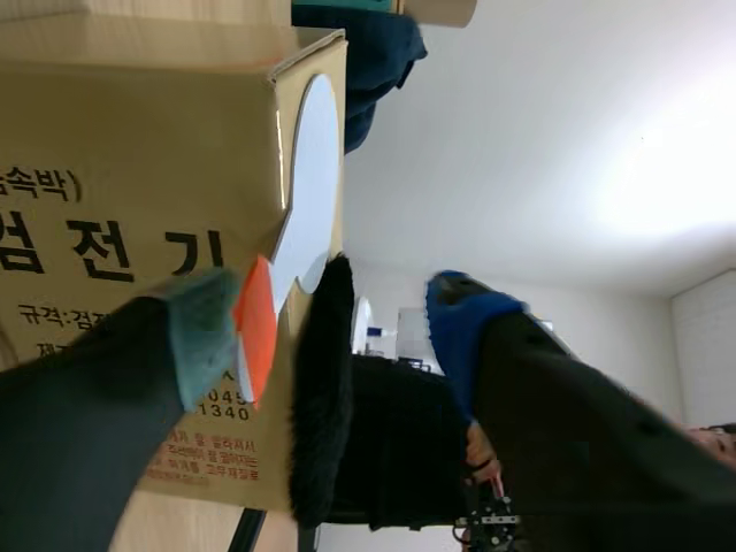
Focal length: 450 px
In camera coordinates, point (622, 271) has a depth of 2.086m.
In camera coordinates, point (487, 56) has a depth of 1.104m.
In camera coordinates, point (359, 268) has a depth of 2.559m.
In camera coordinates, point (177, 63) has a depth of 0.101m.
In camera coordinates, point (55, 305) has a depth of 0.137m.
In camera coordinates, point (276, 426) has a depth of 0.154m.
